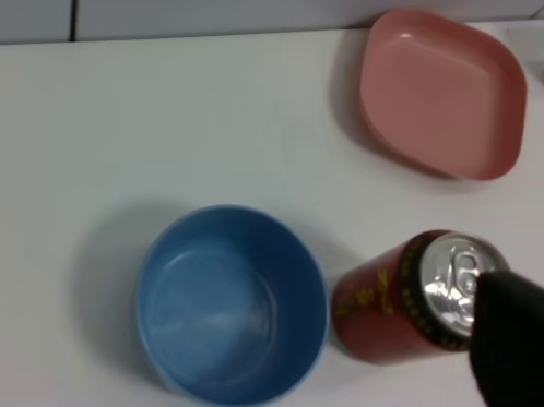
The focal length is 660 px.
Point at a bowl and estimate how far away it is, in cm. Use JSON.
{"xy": [232, 295], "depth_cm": 41.9}
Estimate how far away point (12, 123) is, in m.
0.430
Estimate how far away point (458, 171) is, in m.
0.518
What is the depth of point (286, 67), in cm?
50.6
